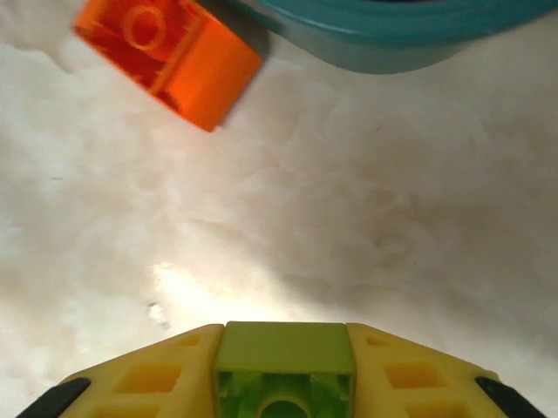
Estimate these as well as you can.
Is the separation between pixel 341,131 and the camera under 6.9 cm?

No.

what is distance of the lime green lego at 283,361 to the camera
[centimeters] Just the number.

7.3

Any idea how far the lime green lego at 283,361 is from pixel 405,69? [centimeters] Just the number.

9.4

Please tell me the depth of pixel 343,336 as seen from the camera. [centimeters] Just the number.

8.2

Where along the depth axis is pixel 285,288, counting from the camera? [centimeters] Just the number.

13.1

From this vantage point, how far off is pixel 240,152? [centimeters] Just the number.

12.9

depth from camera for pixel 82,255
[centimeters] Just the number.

14.7

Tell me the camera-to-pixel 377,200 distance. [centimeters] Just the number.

12.1

